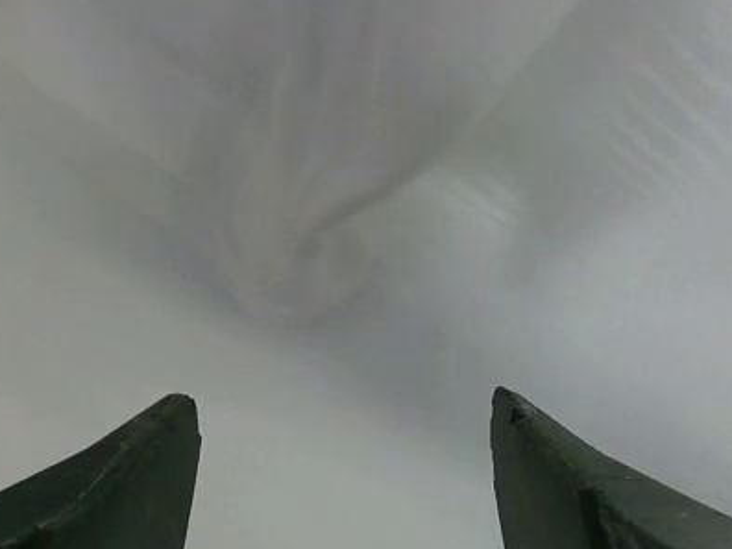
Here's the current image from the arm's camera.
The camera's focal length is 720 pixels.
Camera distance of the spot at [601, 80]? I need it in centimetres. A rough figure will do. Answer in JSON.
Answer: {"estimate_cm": 13}
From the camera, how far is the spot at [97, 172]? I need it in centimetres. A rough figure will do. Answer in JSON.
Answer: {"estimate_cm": 17}
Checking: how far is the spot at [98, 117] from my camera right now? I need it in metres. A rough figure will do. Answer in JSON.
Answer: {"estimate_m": 0.16}
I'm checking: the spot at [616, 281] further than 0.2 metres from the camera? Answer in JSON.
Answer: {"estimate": false}
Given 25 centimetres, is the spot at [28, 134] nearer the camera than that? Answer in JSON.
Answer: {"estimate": true}
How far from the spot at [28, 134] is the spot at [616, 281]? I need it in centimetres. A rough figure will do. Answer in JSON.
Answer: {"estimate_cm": 13}
